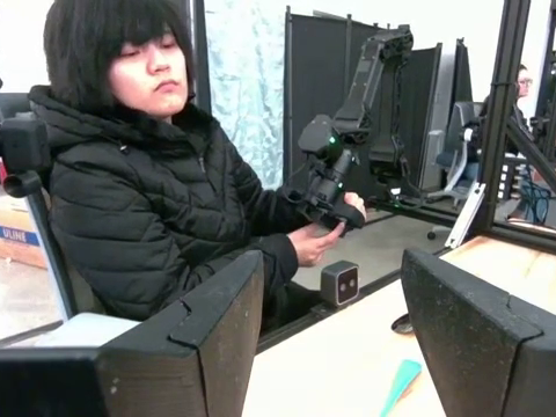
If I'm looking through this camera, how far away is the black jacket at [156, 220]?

Roughly 54.1 centimetres from the viewpoint.

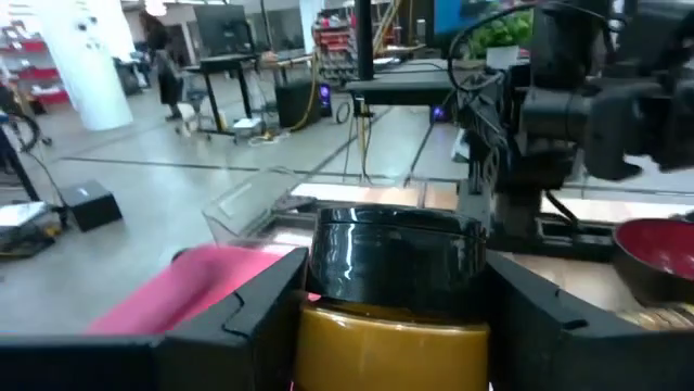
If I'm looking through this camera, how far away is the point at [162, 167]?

Roughly 364.0 centimetres from the viewpoint.

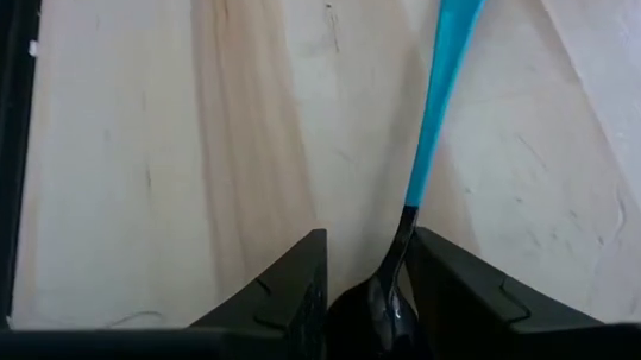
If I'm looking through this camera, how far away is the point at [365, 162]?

Roughly 11.3 centimetres from the viewpoint.

